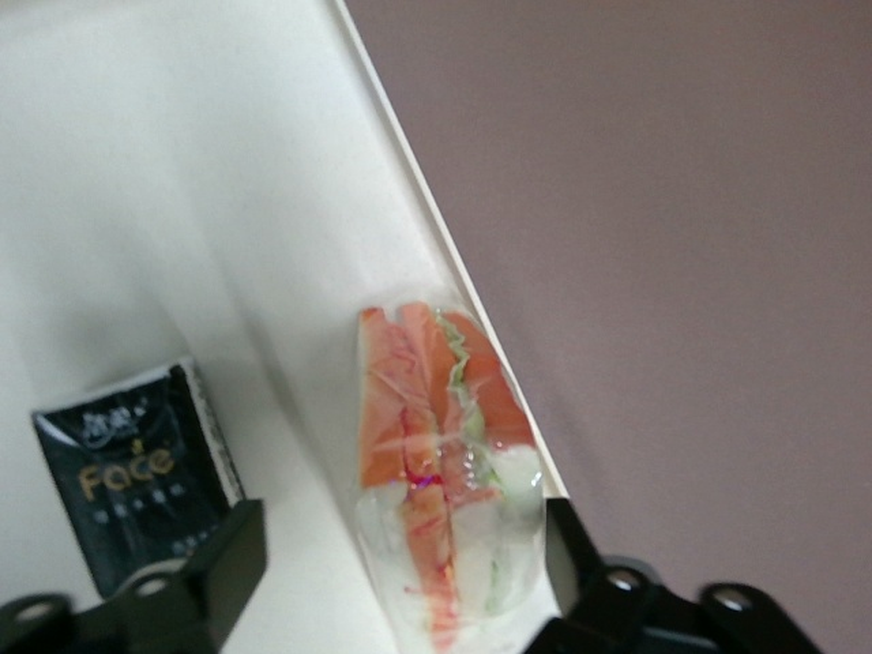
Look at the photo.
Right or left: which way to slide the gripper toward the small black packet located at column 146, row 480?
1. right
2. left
2
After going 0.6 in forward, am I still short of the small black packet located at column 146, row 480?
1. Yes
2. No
1
